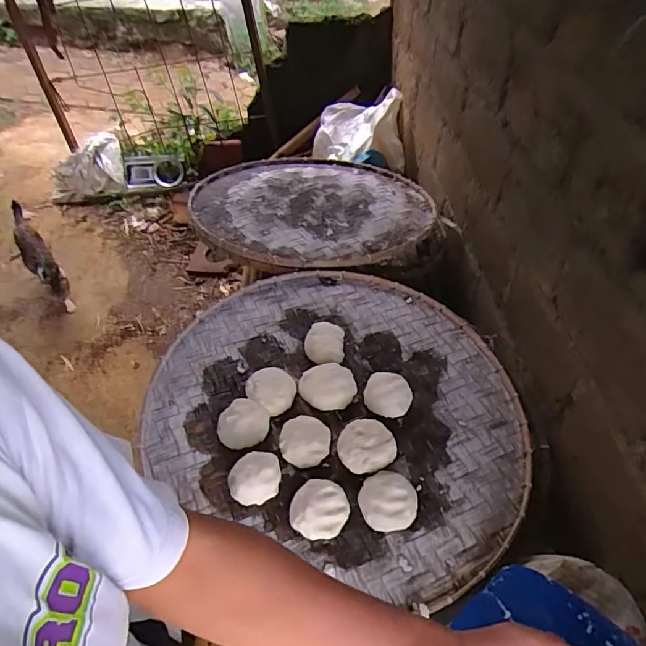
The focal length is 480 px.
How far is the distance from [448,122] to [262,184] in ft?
1.816

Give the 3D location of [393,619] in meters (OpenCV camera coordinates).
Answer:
(0.060, 0.254, 0.412)

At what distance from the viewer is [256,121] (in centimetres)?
209.9

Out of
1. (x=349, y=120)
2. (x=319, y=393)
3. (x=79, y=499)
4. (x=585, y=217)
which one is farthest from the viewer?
(x=349, y=120)

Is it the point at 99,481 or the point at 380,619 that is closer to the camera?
the point at 99,481

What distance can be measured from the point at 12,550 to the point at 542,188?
0.971 meters

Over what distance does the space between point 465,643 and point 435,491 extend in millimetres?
421

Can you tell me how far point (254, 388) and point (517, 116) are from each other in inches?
31.37

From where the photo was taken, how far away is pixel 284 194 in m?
1.351

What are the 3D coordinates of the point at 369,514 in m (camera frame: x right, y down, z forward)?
(0.074, 0.309, 0.775)

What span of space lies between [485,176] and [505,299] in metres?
0.308

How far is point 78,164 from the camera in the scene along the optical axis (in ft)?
6.956

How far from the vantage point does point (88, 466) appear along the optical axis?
289mm

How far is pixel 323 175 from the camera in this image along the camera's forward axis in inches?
58.86

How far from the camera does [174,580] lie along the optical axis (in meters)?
0.362

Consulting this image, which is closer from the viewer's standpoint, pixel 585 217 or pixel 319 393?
pixel 585 217

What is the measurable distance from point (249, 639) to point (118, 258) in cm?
185.8

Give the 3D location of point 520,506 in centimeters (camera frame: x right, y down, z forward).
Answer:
(33.8, 31.5, 82.3)

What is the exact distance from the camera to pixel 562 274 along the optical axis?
0.862 metres

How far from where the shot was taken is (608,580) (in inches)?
28.61

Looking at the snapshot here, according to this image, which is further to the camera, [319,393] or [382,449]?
[319,393]

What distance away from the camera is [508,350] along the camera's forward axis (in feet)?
3.646

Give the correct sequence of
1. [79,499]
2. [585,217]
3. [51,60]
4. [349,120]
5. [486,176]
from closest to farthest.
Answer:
[79,499]
[585,217]
[486,176]
[349,120]
[51,60]
